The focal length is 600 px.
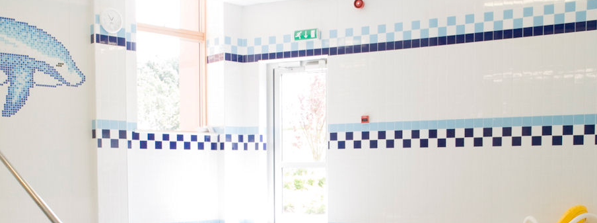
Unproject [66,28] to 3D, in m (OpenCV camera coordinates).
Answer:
(-2.42, -0.87, 6.18)

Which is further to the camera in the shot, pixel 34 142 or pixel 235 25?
pixel 235 25

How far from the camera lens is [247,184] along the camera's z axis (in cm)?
770

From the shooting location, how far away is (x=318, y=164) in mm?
7617

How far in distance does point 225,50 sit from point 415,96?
246 cm

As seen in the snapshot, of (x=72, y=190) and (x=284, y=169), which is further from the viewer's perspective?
(x=284, y=169)

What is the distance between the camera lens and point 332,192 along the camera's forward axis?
7253mm

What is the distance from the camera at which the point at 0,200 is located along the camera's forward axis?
5.66 metres

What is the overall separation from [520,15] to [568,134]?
4.15 feet

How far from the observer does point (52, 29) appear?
607cm

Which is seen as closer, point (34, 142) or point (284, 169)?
point (34, 142)

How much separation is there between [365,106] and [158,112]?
8.11ft

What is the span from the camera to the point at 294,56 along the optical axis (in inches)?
295

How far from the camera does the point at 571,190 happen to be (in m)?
5.87

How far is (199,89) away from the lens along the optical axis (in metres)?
7.79

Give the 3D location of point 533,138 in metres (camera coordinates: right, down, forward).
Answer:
(2.33, 0.27, 6.05)

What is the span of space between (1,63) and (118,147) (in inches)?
57.4

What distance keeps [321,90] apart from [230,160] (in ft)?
4.74

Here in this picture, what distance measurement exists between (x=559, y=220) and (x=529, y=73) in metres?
1.44

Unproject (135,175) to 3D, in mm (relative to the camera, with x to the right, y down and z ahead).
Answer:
(-1836, 721, 6753)

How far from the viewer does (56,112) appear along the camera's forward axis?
6089 mm
